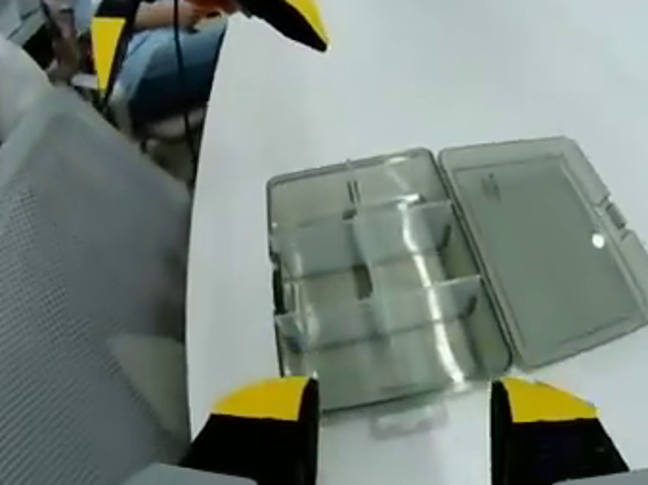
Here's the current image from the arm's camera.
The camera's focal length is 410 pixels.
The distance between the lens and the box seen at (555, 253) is 8.9 inches.
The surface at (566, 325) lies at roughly 7.7 inches from the camera.
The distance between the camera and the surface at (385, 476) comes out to 7.8 inches.
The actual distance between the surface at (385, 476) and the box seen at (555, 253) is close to 6.8 inches.
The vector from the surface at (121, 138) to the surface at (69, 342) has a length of 6.3 inches.
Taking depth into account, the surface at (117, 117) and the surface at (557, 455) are 44.2 inches apart.
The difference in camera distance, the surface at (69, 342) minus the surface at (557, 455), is 6.2 inches.
